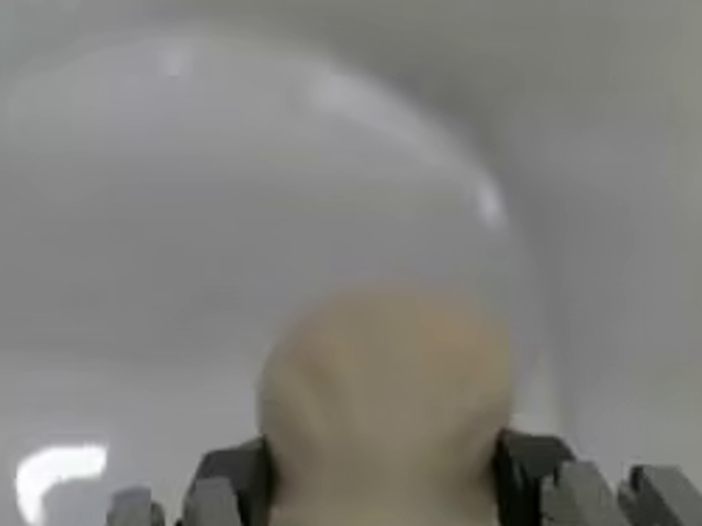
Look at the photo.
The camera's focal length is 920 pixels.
From the viewpoint of this photo, the spot at pixel (62, 370) is 40.4 cm away.
By my estimate, the spot at pixel (622, 247) is 46.7 cm from the camera.
Of the two, the spot at pixel (602, 362) and the spot at pixel (40, 116), the one nearest the camera is the spot at pixel (40, 116).
The image puts the spot at pixel (292, 85) at a depth of 41.7 cm.
A straight line from the spot at pixel (622, 247) to the spot at pixel (602, 362) would be 5.9 cm long.
Taking depth into account, the spot at pixel (116, 323) and the spot at pixel (62, 370) are 3.1 cm apart.
The spot at pixel (406, 222) has a depth from the camera of 43.0 cm.
As the crow flies, the spot at pixel (40, 116) to the spot at pixel (292, 85) is 11.1 cm.
